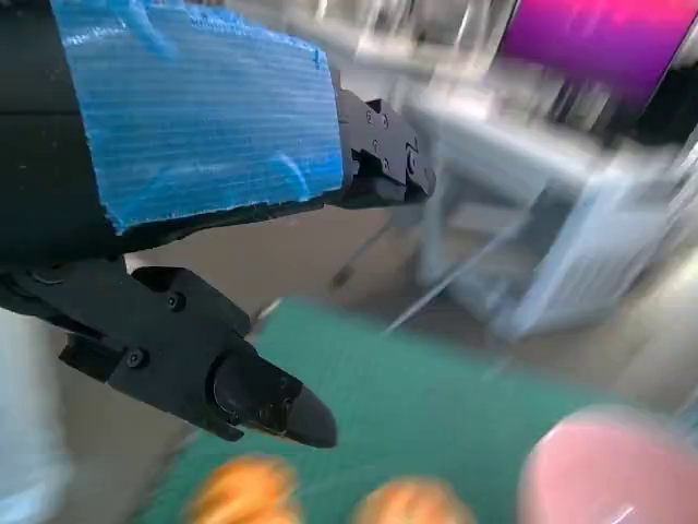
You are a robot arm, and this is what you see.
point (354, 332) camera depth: 48.1 centimetres.
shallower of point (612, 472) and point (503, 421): Point (612, 472).
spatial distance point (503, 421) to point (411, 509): 18.7 centimetres.
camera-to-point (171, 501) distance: 28.1 centimetres.
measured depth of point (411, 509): 27.4 centimetres.
